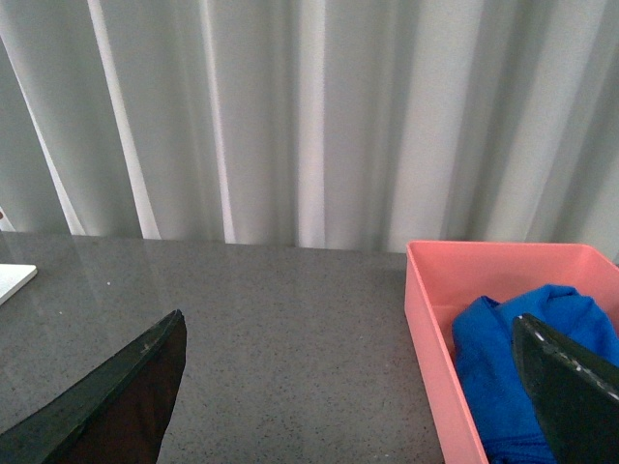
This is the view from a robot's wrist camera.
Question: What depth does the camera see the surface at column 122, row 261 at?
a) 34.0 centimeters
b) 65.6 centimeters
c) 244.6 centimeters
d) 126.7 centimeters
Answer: b

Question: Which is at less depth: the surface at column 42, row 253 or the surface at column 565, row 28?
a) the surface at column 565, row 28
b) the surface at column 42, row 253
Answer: a

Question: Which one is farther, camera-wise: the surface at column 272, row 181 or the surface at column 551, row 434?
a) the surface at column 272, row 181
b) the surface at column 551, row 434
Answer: a

